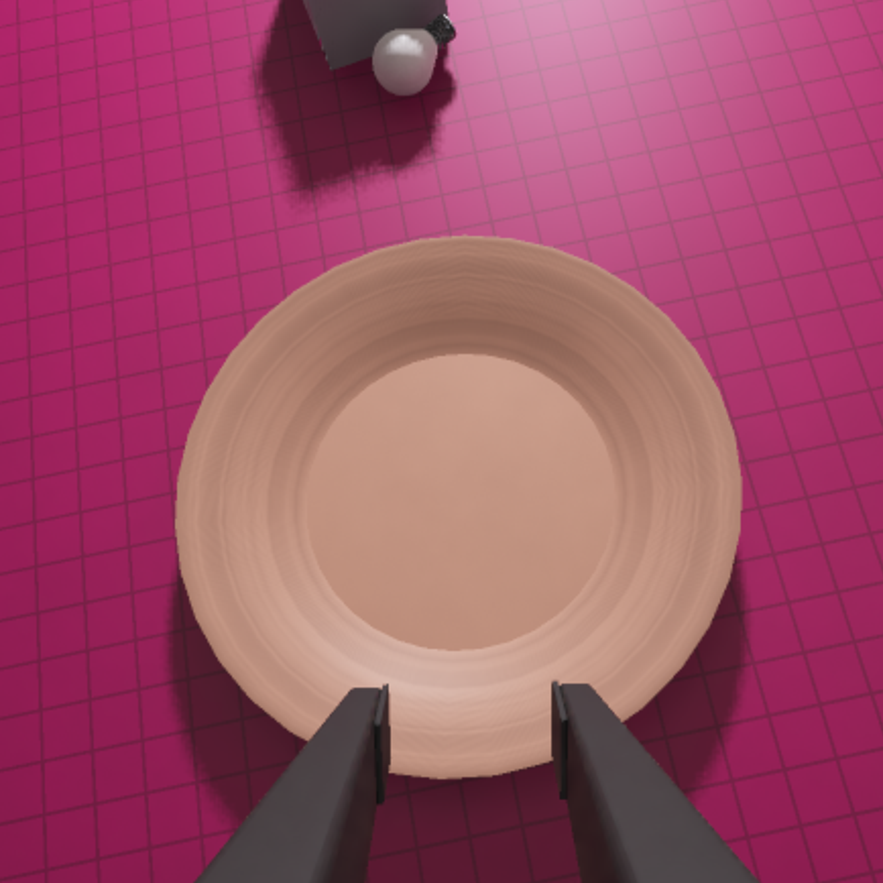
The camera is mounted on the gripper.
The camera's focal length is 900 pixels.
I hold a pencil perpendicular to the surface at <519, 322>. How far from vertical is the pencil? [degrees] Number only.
21

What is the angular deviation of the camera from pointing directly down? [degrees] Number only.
22

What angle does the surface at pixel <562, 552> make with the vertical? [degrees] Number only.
90

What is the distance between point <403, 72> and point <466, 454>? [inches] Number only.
7.9

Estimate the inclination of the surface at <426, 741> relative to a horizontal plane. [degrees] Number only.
25

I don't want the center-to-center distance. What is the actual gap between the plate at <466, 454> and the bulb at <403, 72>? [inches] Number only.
3.8

